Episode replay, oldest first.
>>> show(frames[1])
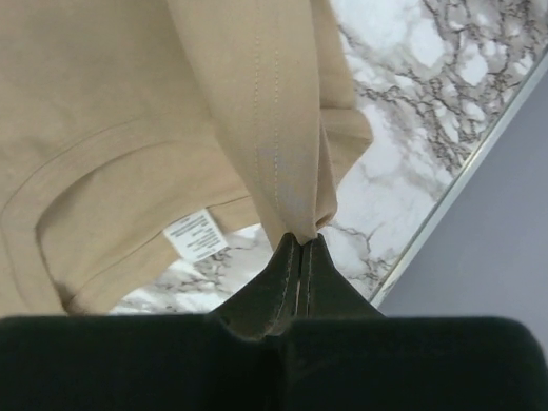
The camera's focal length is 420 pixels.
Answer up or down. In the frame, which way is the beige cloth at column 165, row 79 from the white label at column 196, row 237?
up
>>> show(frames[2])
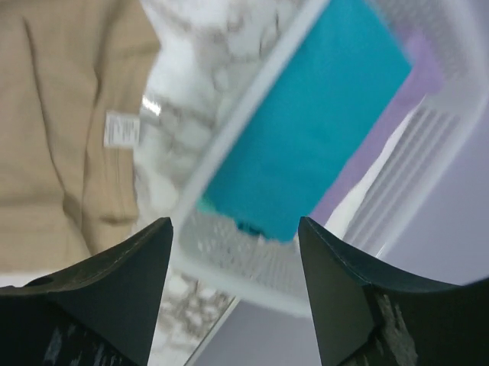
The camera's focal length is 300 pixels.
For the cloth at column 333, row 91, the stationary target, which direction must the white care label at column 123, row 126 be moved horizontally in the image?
right
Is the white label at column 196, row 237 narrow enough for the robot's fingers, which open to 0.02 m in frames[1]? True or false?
False
